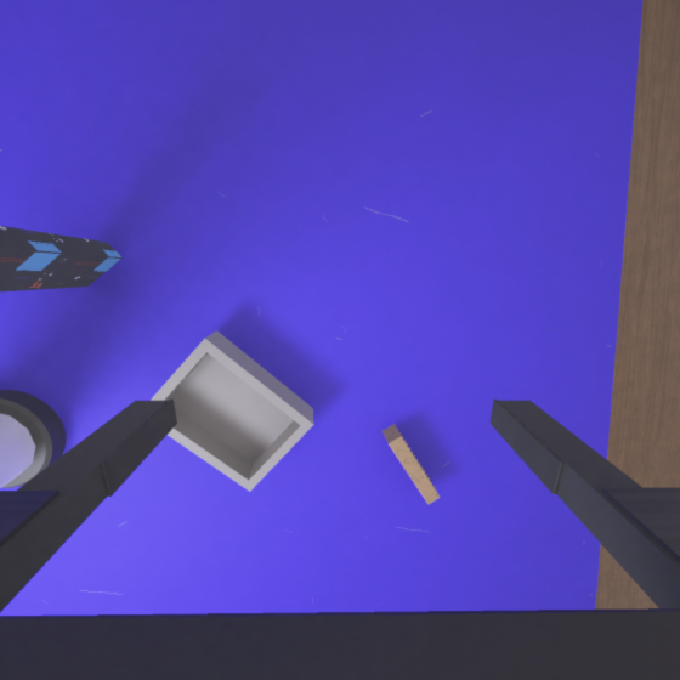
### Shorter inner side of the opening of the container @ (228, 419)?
approximately 7.3 centimeters

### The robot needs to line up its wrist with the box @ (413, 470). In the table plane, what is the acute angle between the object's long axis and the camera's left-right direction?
approximately 58°

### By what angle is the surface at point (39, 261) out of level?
approximately 90°

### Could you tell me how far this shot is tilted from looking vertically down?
approximately 14°

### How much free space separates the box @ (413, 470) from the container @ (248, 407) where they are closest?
approximately 7.9 centimeters

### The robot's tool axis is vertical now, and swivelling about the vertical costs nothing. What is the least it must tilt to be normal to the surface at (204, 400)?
approximately 0°

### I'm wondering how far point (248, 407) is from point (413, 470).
approximately 17.9 centimeters

